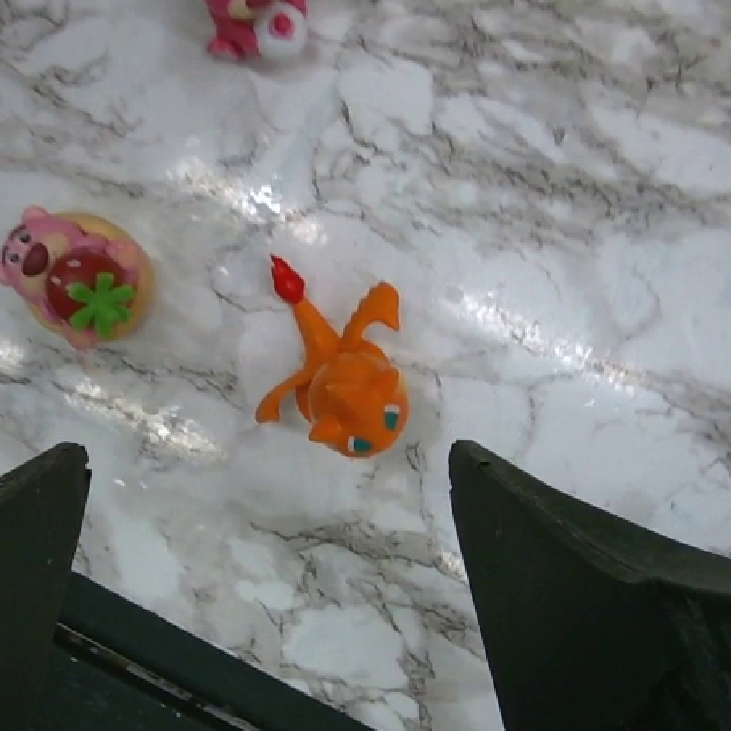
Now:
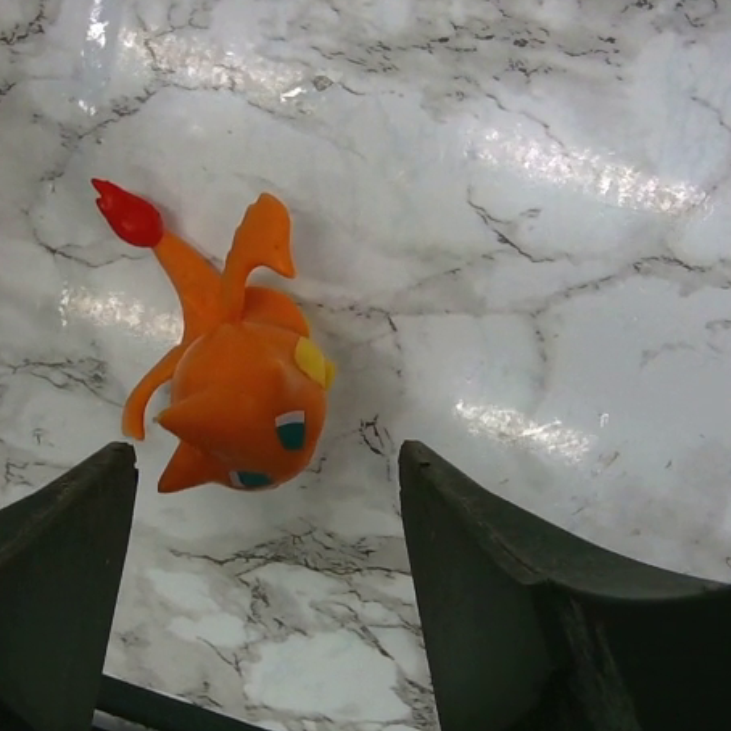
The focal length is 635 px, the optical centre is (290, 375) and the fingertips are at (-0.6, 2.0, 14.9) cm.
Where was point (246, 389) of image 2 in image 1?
[373, 383]
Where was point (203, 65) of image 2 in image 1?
[347, 201]
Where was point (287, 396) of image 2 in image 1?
[393, 395]
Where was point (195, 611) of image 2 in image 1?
[258, 576]
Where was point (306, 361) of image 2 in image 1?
[398, 382]
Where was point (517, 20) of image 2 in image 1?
[537, 211]
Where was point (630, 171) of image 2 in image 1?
[595, 308]
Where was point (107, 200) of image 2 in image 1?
[278, 268]
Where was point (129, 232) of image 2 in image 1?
[289, 290]
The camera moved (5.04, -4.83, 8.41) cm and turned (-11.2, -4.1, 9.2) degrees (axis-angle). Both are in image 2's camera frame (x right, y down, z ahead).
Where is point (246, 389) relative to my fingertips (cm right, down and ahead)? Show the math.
In image 1: (373, 383)
Lens distortion: small
Corrected for the turn = (373, 383) rotated by (11.2, 4.1, -9.2) degrees = (412, 240)
Shift in x = 412 - 246 = 166 px
Pixels from centre = 412 - 290 = 122 px
Depth = (focal length * move right - pixels from centre * move ahead) / shift = (635 * 5.04 - 122 * 8.41) / 166 = (3200.4 - 1026.02) / 166 = 2174.38 / 166 = 13.1 cm
Right of the camera = (x - centre x) * depth / focal length = (246 - 290) * 13.1 / 635 = -0.9 cm
Down from the camera = (y - centre y) * depth / focal length = (389 - 375) * 13.1 / 635 = 0.3 cm
Offset = (right, down, depth) - fingertips = (-0.9, 0.3, 13.1) - (-0.6, 2.0, 14.9) = (-0.3, -1.7, -1.8) cm
Between the fingers? no
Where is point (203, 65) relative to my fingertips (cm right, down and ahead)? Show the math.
In image 1: (347, 201)
Lens distortion: small
Corrected for the turn = (347, 201) rotated by (11.2, 4.1, -9.2) degrees = (358, 45)
Shift in x = 358 - 203 = 155 px
Pixels from centre = 358 - 290 = 68 px
Depth = (focal length * move right - pixels from centre * move ahead) / shift = (635 * 5.04 - 68 * 8.41) / 155 = (3200.4 - 571.88) / 155 = 2628.52 / 155 = 17.0 cm
Right of the camera = (x - centre x) * depth / focal length = (203 - 290) * 17.0 / 635 = -2.3 cm
Down from the camera = (y - centre y) * depth / focal length = (65 - 375) * 17.0 / 635 = -8.3 cm
Offset = (right, down, depth) - fingertips = (-2.3, -8.3, 17.0) - (-0.6, 2.0, 14.9) = (-1.7, -10.3, 2.1) cm
Between the fingers? no
